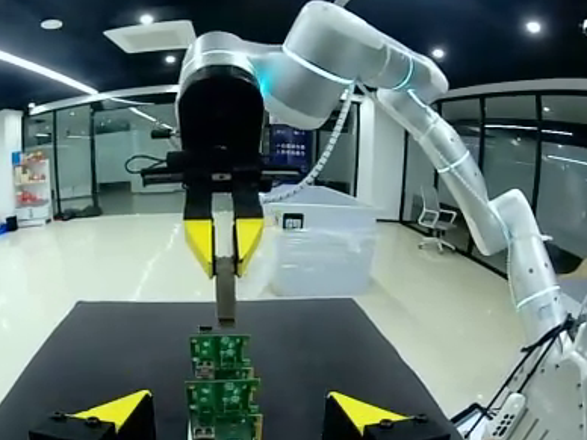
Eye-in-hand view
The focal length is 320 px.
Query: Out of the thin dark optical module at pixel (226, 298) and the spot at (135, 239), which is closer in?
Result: thin dark optical module at pixel (226, 298)
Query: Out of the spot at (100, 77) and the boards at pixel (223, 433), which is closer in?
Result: boards at pixel (223, 433)
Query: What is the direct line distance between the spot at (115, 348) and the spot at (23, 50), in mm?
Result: 4171
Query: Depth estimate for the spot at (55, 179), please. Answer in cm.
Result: 483.5
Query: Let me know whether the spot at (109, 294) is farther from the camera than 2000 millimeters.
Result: yes
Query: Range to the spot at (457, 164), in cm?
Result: 62.3
